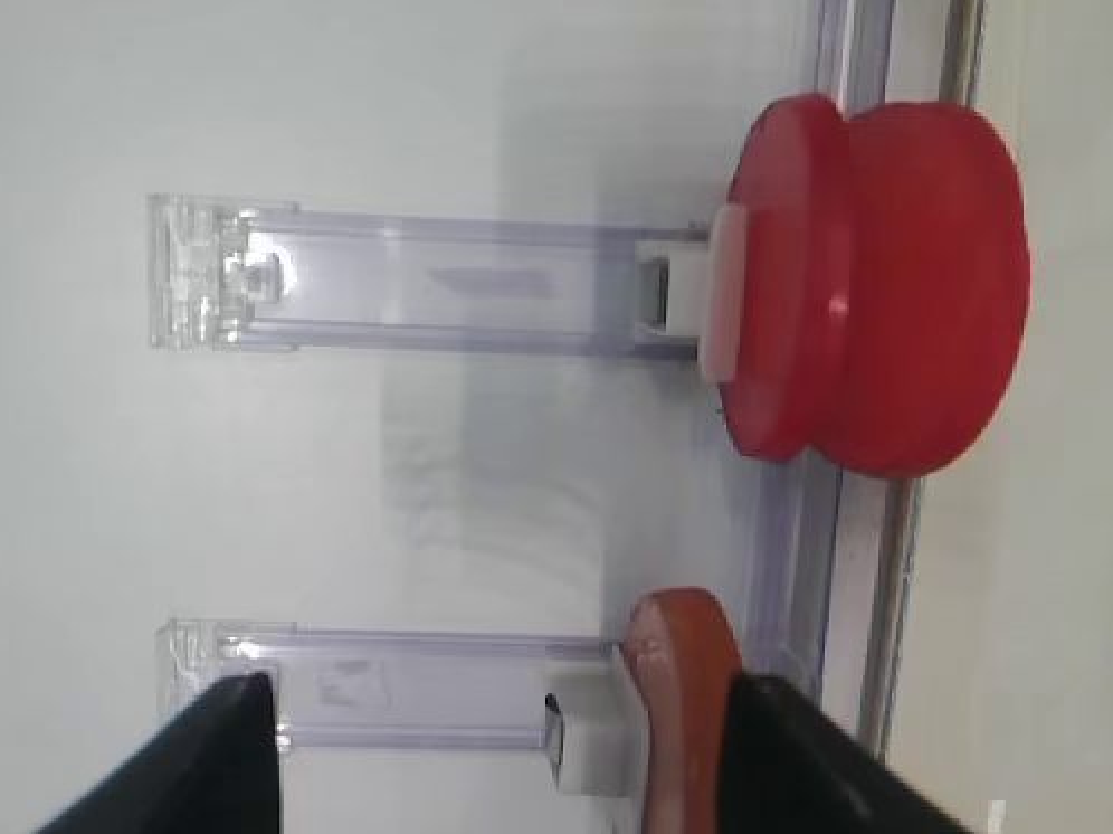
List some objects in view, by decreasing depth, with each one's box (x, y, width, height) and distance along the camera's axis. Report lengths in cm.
- red round disc: [720, 94, 134, 367]; 22.1 cm
- red round disc: [814, 103, 214, 373]; 22.0 cm

